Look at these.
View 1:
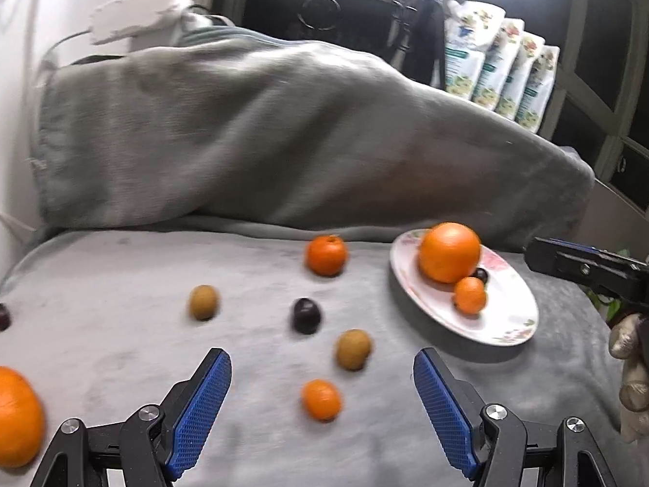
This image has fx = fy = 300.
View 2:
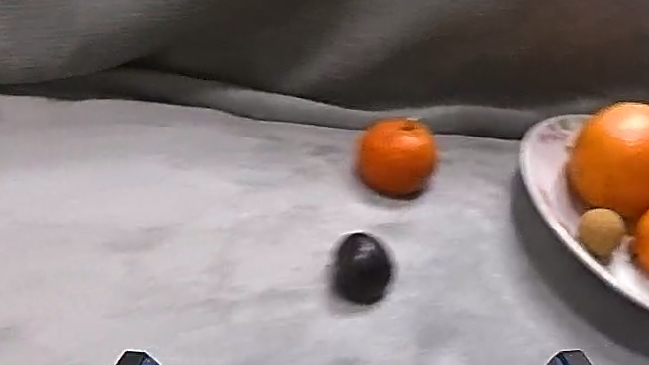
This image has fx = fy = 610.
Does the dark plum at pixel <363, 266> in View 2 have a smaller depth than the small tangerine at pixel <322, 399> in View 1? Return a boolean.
false
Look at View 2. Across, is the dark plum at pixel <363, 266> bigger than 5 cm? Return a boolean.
false
